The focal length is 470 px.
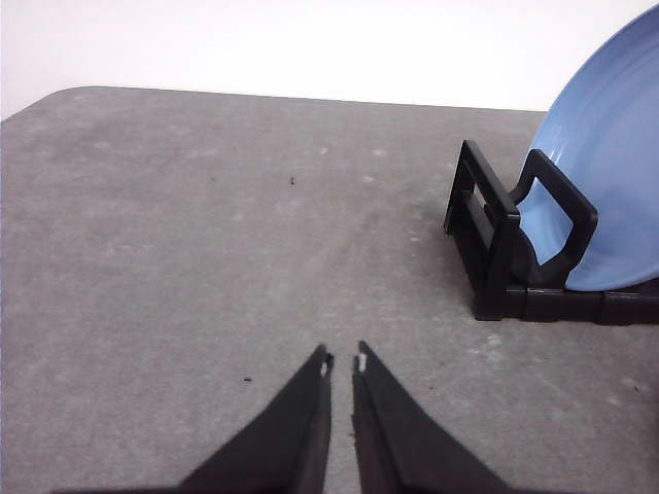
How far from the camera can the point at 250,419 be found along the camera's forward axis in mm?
235

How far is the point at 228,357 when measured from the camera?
0.880 ft

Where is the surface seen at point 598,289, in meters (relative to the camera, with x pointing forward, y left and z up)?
(0.280, -0.152, -0.026)

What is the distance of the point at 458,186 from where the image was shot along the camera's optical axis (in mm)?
382

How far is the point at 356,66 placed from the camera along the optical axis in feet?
2.213

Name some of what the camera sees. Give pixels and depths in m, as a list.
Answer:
- blue plate (607, 196): 0.337 m

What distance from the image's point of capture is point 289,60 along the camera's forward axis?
670 millimetres

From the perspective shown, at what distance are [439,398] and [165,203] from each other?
0.288 metres

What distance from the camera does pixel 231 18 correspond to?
640 mm

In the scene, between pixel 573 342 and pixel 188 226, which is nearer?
pixel 573 342

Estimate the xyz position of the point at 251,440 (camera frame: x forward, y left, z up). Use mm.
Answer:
(79, 15, -33)

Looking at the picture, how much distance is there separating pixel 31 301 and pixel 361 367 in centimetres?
27.3

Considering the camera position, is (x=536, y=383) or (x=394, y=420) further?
(x=536, y=383)

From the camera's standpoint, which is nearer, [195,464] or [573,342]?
[195,464]

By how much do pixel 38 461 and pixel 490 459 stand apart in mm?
208

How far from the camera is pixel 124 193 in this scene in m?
0.421

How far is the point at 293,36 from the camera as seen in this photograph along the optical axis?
653mm

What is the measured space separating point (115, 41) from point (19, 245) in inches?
16.86
